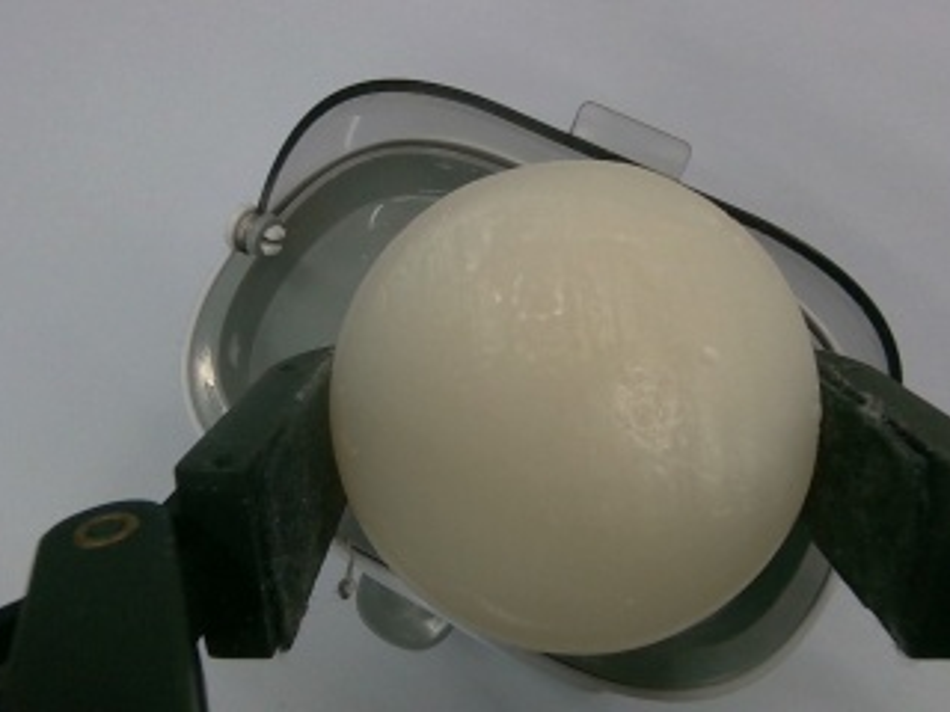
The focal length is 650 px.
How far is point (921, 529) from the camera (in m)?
0.070
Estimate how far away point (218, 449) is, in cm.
7.0
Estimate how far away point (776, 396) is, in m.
0.080
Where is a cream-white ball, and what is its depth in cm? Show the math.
Pixel: (574, 401)
Endpoints: (402, 232), (750, 581)
Apparent span = √((750 - 402)² + (581 - 232)²) = 493 px
Actual span ≈ 6.2 cm
Distance = focal length × actual span / apparent span = 650 × 6.2 / 493 = 8.2 cm
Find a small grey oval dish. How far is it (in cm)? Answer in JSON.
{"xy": [256, 298], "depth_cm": 13.4}
